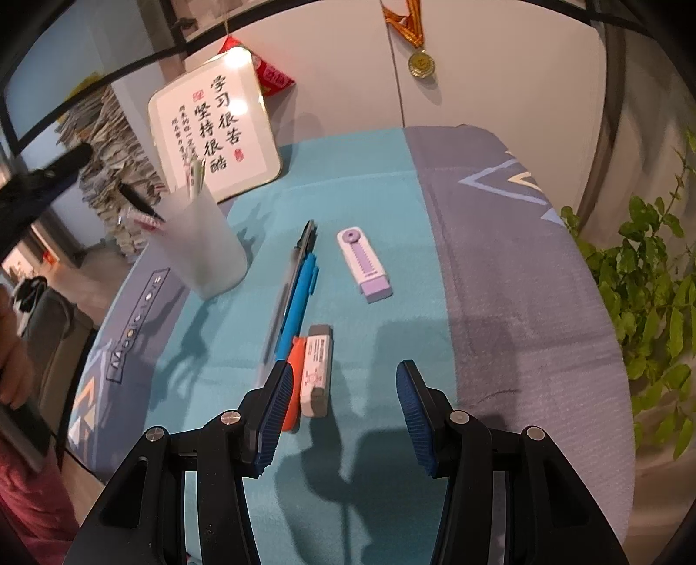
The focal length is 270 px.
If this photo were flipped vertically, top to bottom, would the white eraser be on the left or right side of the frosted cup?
right
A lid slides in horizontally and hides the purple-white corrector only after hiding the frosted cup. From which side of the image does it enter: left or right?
left
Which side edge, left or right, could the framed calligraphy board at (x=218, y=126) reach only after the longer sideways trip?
right
